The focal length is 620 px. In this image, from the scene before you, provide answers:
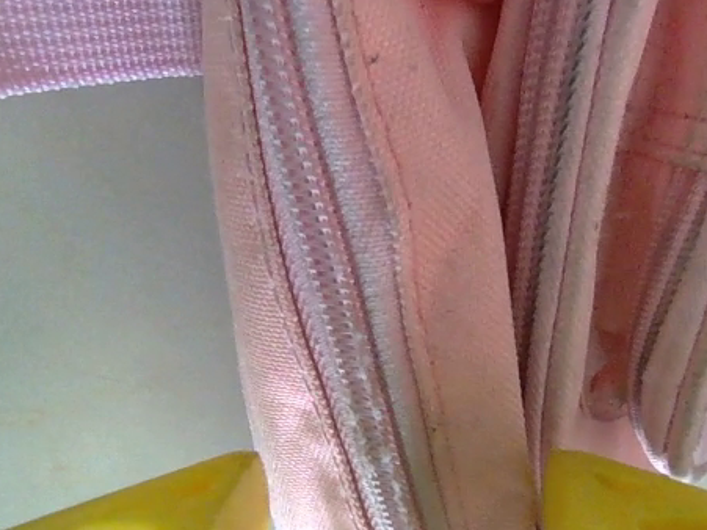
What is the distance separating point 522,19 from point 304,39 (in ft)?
0.117

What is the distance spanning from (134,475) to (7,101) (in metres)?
0.083

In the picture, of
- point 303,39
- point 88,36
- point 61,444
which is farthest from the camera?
point 61,444

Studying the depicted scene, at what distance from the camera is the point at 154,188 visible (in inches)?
4.80

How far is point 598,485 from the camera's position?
7.6 cm

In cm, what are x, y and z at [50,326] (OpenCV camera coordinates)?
(-5.5, 1.1, 11.5)

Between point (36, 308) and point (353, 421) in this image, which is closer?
point (353, 421)

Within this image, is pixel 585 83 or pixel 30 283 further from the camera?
pixel 30 283

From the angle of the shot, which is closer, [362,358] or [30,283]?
[362,358]

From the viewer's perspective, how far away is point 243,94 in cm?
7.8

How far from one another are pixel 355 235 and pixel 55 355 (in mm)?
70

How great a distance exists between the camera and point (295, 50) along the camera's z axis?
0.244ft

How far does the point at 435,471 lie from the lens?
3.47 inches

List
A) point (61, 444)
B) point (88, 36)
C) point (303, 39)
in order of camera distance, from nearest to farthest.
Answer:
point (303, 39) < point (88, 36) < point (61, 444)

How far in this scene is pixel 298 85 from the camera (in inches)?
2.98

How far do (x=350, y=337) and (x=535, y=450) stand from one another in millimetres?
40

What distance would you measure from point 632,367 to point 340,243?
0.065 metres

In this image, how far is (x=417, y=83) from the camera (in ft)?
0.263

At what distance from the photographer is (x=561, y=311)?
0.310 feet

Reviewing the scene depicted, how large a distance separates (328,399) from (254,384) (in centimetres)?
1.4

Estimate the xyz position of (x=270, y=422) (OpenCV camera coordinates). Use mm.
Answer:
(-12, 24, 94)

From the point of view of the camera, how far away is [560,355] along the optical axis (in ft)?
0.315

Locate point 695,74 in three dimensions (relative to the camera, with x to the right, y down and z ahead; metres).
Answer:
(0.055, -0.031, 0.095)
